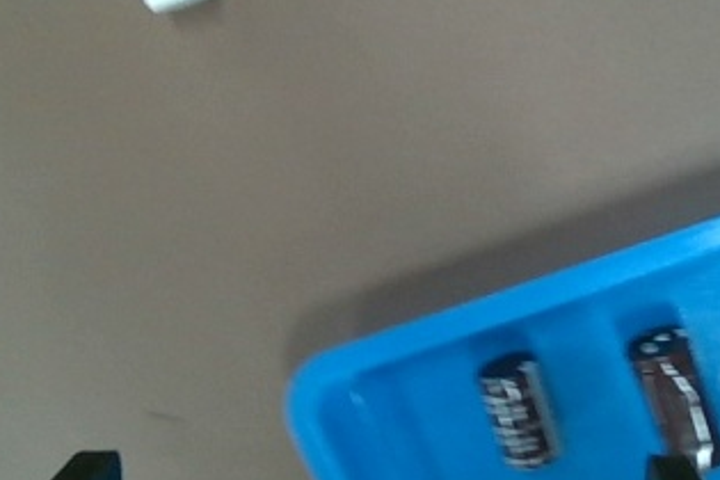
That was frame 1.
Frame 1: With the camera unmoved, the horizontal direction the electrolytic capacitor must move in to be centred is left.
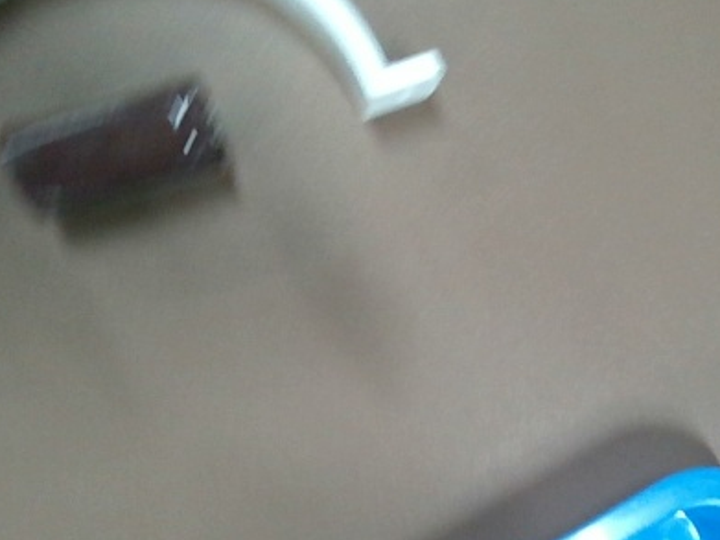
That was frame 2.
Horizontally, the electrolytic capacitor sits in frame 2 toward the left.
